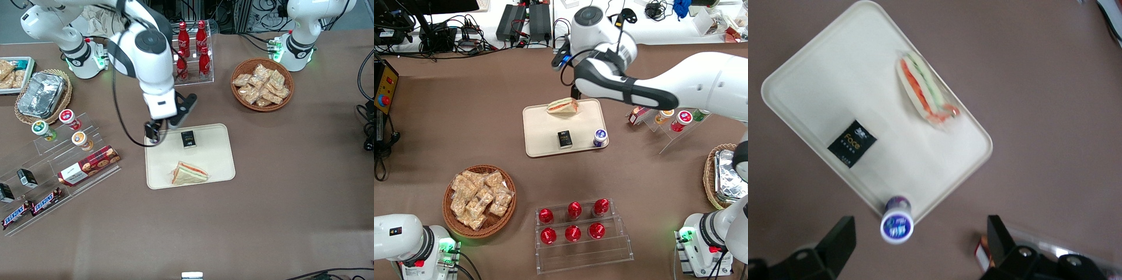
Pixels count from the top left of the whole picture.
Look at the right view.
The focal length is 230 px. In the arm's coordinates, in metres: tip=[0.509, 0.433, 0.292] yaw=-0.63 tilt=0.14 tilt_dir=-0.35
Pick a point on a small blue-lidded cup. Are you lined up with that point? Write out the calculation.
Small blue-lidded cup: at (898, 225)
Going straight down, the gripper lands at: (912, 154)
Offset right in the picture: about -0.029 m
Offset up in the picture: about -0.105 m
Picture right, in the arm's axes = (cos(yaw), sin(yaw)) = (cos(-0.63), sin(-0.63)) = (0.808, -0.589)
Picture up, in the arm's axes = (-sin(yaw), cos(yaw)) = (0.589, 0.808)
Move = offset right * picture right + offset up * picture up = -0.029 * (0.808, -0.589) + (-0.105) * (0.589, 0.808) = (-0.085, -0.068) m
Target = tip + move = (0.509, 0.433) + (-0.085, -0.068) = (0.424, 0.365) m
Distance to move = sqrt((-0.085)^2 + (-0.068)^2) = 0.109 m
Lined up (within 0.02 m)? 0.109 >= 0.02, so no
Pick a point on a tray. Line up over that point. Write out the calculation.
Tray: at (818, 87)
Going straight down, the gripper lands at: (912, 154)
Offset right in the picture: about -0.168 m
Offset up in the picture: about 0.131 m
Picture right, in the arm's axes = (cos(yaw), sin(yaw)) = (cos(-0.63), sin(-0.63)) = (0.808, -0.589)
Picture up, in the arm's axes = (-sin(yaw), cos(yaw)) = (0.589, 0.808)
Move = offset right * picture right + offset up * picture up = -0.168 * (0.808, -0.589) + 0.131 * (0.589, 0.808) = (-0.059, 0.205) m
Target = tip + move = (0.509, 0.433) + (-0.059, 0.205) = (0.450, 0.638) m
Distance to move = sqrt((-0.059)^2 + 0.205^2) = 0.213 m
Already lined up (within 0.02 m)? 0.213 >= 0.02, so no
